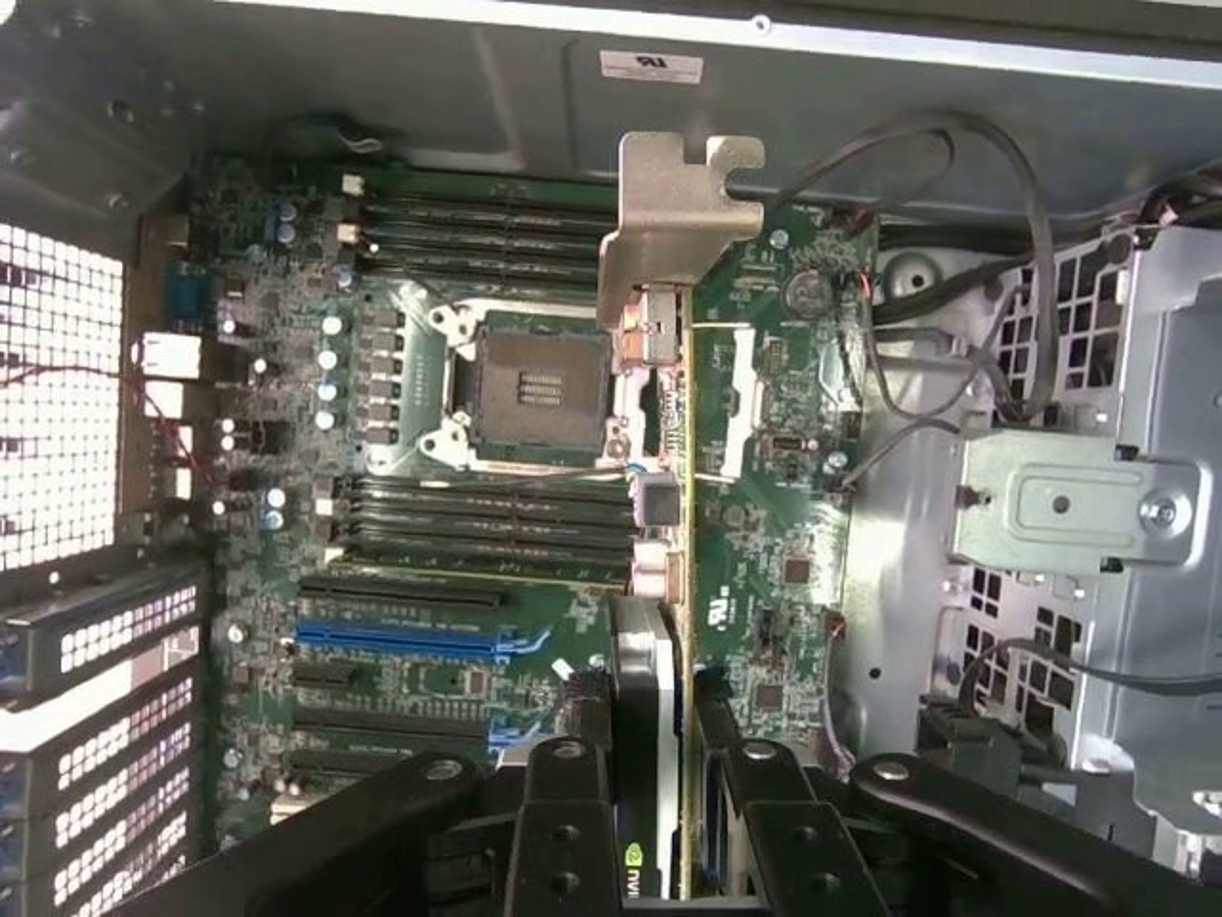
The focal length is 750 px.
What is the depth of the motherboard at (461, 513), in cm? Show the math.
Real span ≈ 28.4 cm
Opposite edges: (211, 501), (844, 532)
Apparent span = √((844 - 211)² + (532 - 501)²) = 634 px
Distance from the camera = focal length · real span / apparent span = 750 · 28.4 / 634 = 33.6 cm
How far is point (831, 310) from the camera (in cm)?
33.2
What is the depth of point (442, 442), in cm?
33.2
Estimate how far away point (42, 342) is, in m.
0.254
